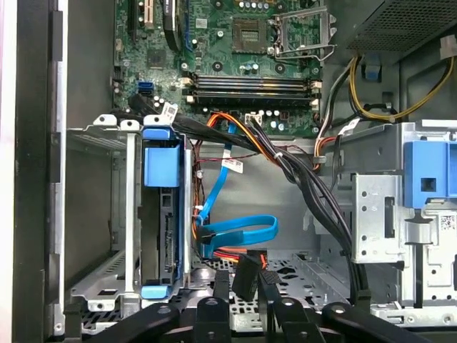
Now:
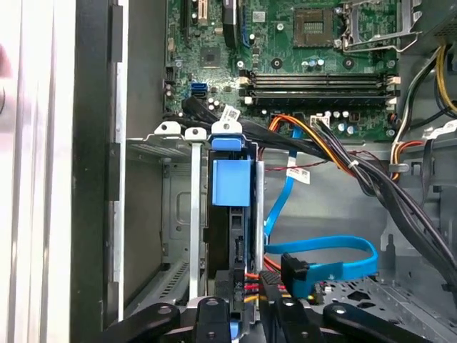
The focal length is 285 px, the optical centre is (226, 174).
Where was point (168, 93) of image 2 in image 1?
[116, 91]
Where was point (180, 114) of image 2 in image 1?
[127, 110]
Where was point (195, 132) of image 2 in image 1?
[129, 124]
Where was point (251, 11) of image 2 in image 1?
[194, 18]
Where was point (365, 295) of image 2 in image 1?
[292, 270]
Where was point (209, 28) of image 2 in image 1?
[155, 31]
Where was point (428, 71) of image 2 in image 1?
[344, 78]
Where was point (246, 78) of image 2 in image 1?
[189, 79]
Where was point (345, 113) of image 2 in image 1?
[276, 112]
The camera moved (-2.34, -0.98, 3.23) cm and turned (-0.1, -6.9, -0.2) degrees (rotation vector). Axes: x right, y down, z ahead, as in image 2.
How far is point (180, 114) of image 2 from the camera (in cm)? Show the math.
Same point in image 1: (127, 110)
Lens distortion: small
Without the rotation = (127, 110) rotated by (0.1, 6.9, 0.2) degrees = (164, 111)
Disparity in x = 164 - 180 = -16 px
Pixels from centre = 164 - 226 = -62 px
Depth = (focal length × move right - pixels from centre × move ahead) / disparity = (285 × (-2.34) - (-62) × 3.23) / (-16) = (-666.9 - (-200.26)) / (-16) = -466.64 / (-16) = 29.2 cm
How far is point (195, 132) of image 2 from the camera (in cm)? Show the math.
Same point in image 1: (129, 124)
Lens distortion: small
Without the rotation = (129, 124) rotated by (0.1, 6.9, 0.2) degrees = (166, 125)
Disparity in x = 166 - 195 = -29 px
Pixels from centre = 166 - 226 = -60 px
Depth = (focal length × move right - pixels from centre × move ahead) / disparity = (285 × (-2.34) - (-60) × 3.23) / (-29) = (-666.9 - (-193.8)) / (-29) = -473.1 / (-29) = 16.3 cm
